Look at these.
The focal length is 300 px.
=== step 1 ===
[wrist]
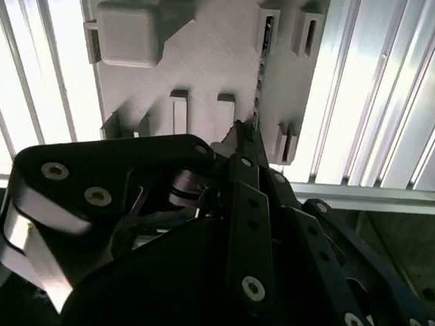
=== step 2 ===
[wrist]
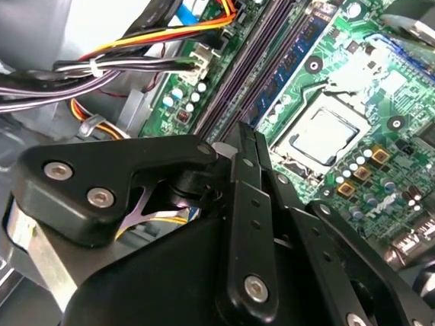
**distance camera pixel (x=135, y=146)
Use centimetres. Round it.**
Around 10 centimetres.

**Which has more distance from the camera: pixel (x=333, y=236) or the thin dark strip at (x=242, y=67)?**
The thin dark strip at (x=242, y=67).

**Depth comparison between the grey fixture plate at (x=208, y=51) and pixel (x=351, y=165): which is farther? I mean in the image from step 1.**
Pixel (x=351, y=165).

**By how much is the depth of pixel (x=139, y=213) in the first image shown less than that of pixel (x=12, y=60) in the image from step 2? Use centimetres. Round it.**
14 centimetres.

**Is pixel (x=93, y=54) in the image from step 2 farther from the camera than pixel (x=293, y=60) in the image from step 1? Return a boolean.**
False

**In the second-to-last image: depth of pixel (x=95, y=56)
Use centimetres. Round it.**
Around 25 centimetres.

